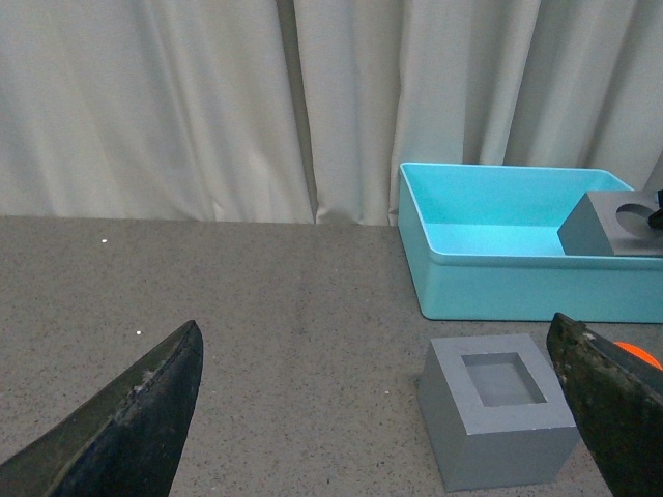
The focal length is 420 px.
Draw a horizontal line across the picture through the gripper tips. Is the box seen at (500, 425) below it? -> yes
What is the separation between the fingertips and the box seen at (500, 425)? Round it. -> about 24 centimetres
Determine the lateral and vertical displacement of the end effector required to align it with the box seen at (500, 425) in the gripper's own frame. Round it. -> 11 centimetres to the right, then 18 centimetres down
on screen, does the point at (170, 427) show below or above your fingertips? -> below
